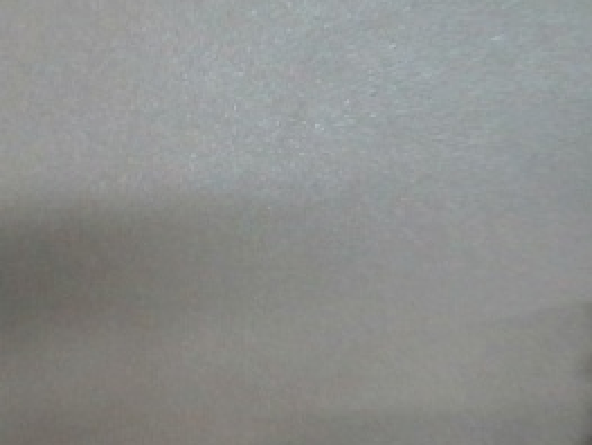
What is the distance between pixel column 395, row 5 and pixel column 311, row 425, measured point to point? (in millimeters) 99
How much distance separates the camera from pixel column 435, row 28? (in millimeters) 204
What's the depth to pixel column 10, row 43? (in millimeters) 191
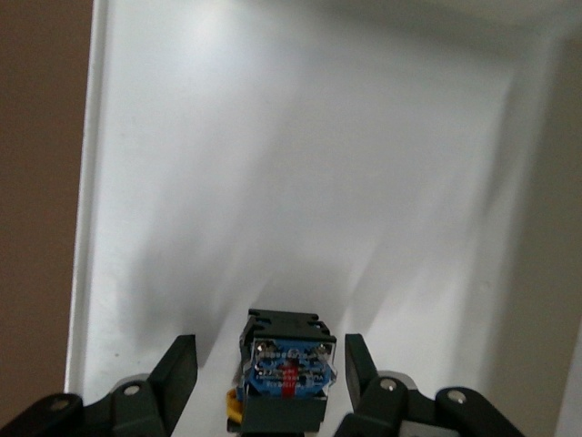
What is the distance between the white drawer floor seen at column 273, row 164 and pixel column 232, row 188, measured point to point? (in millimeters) 20
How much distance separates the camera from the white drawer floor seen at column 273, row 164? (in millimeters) 151
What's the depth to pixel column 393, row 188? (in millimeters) 163
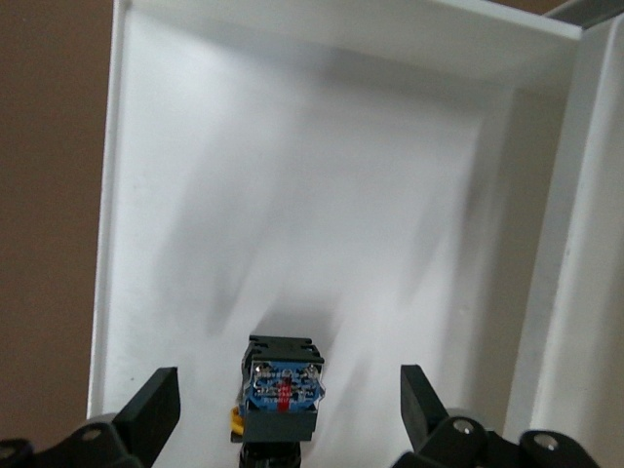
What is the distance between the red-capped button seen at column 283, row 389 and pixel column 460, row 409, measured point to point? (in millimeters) 115
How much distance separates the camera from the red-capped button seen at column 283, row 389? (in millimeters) 168
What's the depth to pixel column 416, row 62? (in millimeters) 186
